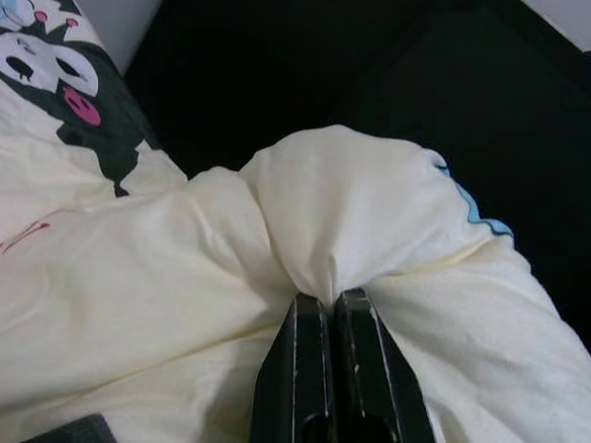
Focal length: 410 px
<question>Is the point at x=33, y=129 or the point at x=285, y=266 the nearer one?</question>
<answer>The point at x=285, y=266 is closer to the camera.</answer>
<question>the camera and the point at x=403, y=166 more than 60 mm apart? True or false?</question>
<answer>true</answer>
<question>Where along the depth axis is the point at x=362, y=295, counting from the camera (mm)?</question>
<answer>Somewhere near 100 mm.</answer>
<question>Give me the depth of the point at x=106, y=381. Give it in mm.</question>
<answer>Around 104 mm.</answer>
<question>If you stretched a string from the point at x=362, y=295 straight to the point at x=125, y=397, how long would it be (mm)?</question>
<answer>Close to 62 mm.</answer>
